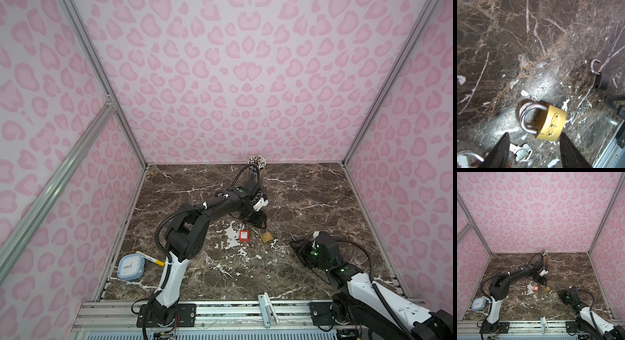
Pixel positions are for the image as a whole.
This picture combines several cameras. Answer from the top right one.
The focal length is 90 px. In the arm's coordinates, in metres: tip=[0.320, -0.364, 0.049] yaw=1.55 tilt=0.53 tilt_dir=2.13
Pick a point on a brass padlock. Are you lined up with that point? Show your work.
Brass padlock: at (549, 122)
Where the gripper would land: (521, 121)
Offset right in the picture ≈ 0.037 m
Offset up in the picture ≈ -0.005 m
Picture right, in the arm's axes = (cos(yaw), sin(yaw)) = (cos(1.55), sin(1.55)) = (0.021, 1.000)
Picture up, in the arm's axes = (-sin(yaw), cos(yaw)) = (-1.000, 0.021)
Move = offset right · picture right + offset up · picture up = 0.037 · (0.021, 1.000) + (-0.005) · (-1.000, 0.021) = (0.006, 0.037) m
New position = tip + move = (0.320, -0.364) + (0.006, 0.037) = (0.326, -0.327) m
Distance to move = √(0.006² + 0.037²) = 0.037 m
Lined up (within 0.02 m)? 0.037 ≥ 0.02, so no
